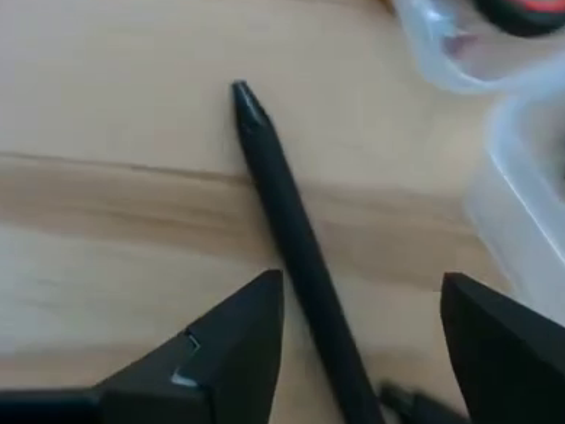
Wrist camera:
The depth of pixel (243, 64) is 0.127 m.
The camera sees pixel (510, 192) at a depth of 0.133 m.
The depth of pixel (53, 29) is 0.123 m.
